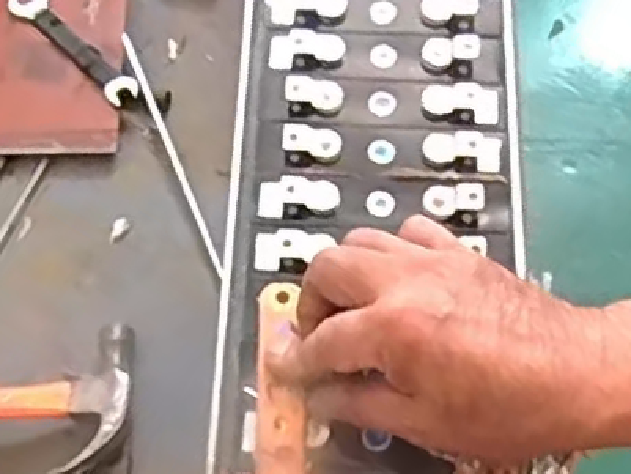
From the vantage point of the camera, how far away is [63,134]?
85.0 cm

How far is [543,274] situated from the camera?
61.55 inches

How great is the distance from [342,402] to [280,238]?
0.097 metres

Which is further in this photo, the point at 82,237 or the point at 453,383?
the point at 82,237

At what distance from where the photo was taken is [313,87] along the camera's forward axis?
525mm

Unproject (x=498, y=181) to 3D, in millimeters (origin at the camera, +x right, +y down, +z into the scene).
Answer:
(96, -29, 507)

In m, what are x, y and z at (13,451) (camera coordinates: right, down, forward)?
(-0.236, 0.167, 0.746)

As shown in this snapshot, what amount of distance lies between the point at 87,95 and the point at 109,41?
0.059 meters

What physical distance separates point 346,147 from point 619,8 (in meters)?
1.464

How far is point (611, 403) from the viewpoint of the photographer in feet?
1.200

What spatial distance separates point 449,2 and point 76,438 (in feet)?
1.462

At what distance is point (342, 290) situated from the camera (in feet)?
1.377

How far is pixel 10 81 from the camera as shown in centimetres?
86.7

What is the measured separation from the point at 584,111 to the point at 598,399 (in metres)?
1.423

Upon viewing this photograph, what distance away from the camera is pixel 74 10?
902 millimetres

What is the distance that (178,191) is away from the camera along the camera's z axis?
84.1cm

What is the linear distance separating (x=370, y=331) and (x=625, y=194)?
4.447 ft

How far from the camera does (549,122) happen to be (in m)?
1.698

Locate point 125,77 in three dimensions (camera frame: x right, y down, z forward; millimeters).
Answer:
(-169, -141, 869)
